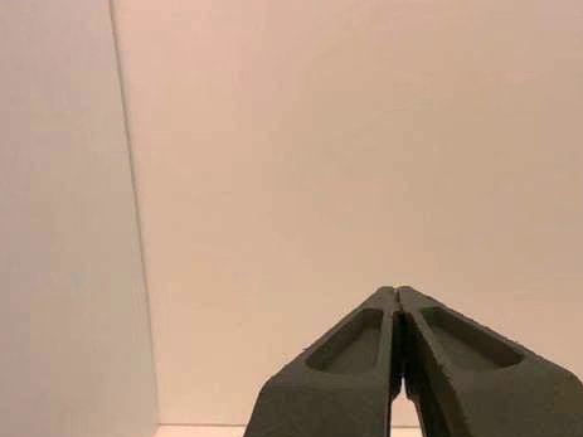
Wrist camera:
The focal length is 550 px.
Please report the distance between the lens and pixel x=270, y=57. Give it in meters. 0.500 meters
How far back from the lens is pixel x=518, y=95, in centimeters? 46.5 centimeters
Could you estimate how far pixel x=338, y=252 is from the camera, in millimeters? 542 millimeters
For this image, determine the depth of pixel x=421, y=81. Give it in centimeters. 47.9 centimeters
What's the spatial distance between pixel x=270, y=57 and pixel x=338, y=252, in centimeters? 19.6 centimeters
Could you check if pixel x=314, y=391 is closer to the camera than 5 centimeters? no
